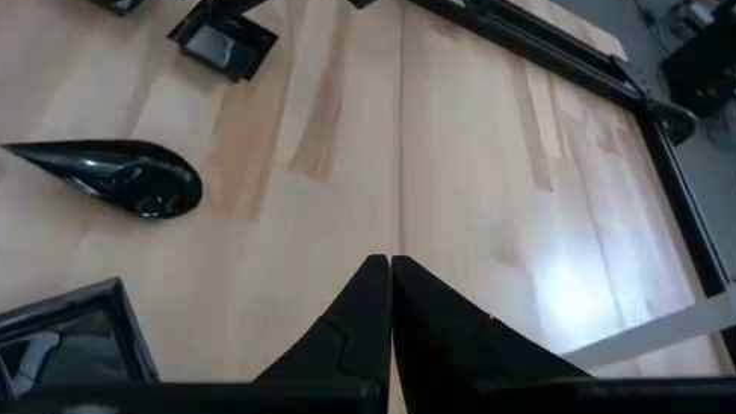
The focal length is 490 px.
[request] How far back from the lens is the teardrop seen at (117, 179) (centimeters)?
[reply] 25.7 cm.
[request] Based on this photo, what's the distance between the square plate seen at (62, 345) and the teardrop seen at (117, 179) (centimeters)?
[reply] 8.8 cm.
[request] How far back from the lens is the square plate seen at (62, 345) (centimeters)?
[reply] 21.3 cm.
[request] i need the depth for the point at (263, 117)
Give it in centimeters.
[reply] 34.7 cm.
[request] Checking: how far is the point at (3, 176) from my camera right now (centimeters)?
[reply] 24.5 cm.
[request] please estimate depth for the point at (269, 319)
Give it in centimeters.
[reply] 27.3 cm.
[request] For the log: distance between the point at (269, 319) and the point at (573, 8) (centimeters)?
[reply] 344.1 cm.
